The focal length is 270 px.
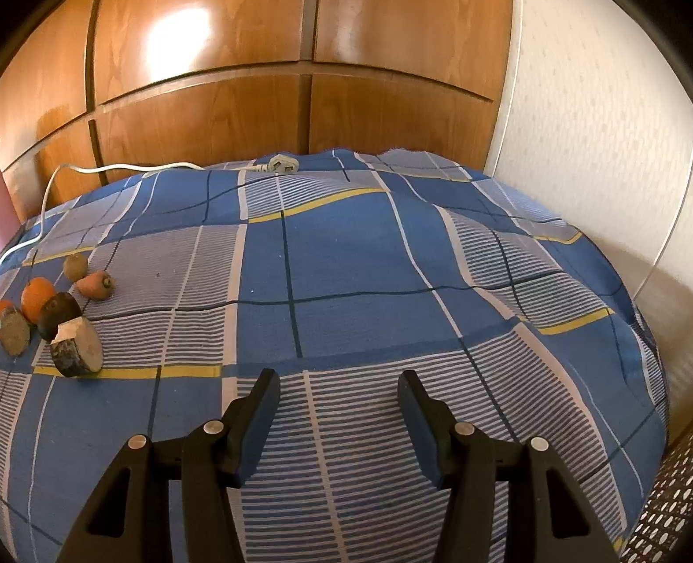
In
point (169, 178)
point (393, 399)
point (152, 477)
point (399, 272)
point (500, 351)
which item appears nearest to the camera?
point (152, 477)

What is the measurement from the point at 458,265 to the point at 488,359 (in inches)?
3.52

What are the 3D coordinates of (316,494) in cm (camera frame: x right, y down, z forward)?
(-1.1, 8.2, 8.1)

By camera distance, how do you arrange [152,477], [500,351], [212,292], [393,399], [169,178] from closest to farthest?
1. [152,477]
2. [393,399]
3. [500,351]
4. [212,292]
5. [169,178]

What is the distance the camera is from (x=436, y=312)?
16.9 centimetres

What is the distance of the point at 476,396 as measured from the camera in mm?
122

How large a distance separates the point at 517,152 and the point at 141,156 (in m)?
0.704

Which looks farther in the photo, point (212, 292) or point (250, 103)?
point (250, 103)

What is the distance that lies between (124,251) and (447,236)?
29.3 centimetres

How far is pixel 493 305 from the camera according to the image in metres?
0.173

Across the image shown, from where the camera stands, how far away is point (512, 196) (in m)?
0.370

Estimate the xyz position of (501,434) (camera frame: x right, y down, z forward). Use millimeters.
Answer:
(80, 75, 104)

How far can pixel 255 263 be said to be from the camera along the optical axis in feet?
0.623

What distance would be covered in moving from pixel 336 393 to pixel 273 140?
421 millimetres

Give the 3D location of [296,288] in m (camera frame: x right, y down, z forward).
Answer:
(-0.033, 0.005, 0.174)

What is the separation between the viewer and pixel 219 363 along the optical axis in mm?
124

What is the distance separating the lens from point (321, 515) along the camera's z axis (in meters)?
0.074

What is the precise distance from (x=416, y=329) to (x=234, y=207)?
0.678 ft

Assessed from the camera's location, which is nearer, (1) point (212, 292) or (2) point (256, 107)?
(1) point (212, 292)

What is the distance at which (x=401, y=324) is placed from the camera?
0.159 m

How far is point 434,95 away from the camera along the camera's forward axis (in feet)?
1.304

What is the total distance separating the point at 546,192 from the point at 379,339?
470 mm
